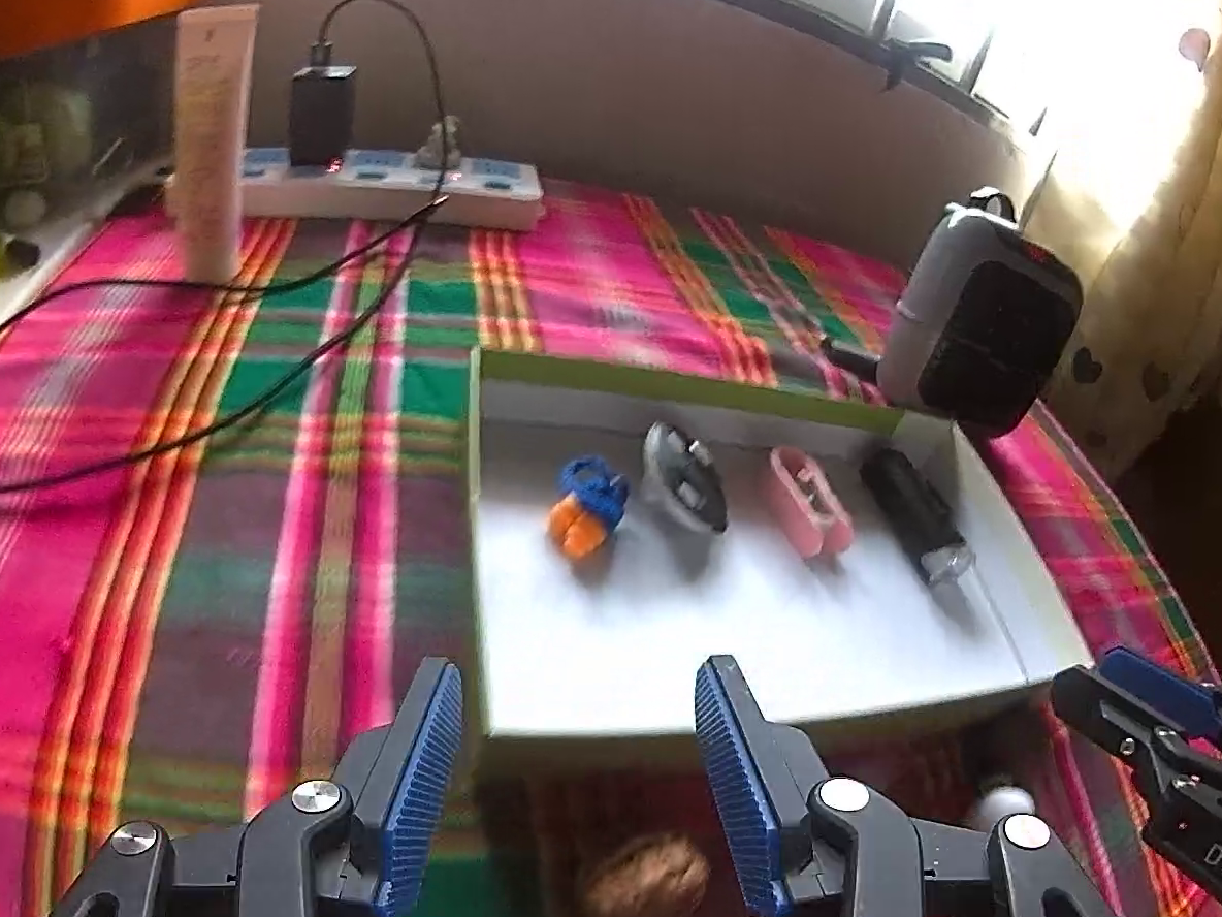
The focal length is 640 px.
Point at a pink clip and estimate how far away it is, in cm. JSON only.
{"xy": [807, 499], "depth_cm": 24.7}
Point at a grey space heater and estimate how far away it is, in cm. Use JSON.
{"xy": [981, 326], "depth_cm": 29.0}
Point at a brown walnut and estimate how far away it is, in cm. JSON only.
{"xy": [647, 879], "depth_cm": 12.4}
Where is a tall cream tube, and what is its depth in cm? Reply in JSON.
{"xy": [214, 140], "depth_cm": 22.6}
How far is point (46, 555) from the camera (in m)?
0.161
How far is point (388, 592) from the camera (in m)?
0.189
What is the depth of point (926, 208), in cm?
59.2
